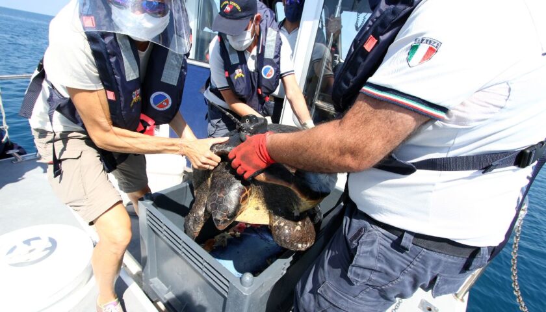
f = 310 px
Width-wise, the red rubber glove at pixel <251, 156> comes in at 0.106 m.
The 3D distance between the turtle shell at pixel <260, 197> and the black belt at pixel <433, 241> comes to 0.589 m.
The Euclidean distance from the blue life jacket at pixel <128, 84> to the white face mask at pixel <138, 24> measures 0.198 m.
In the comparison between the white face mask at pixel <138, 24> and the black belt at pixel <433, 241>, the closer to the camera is the black belt.
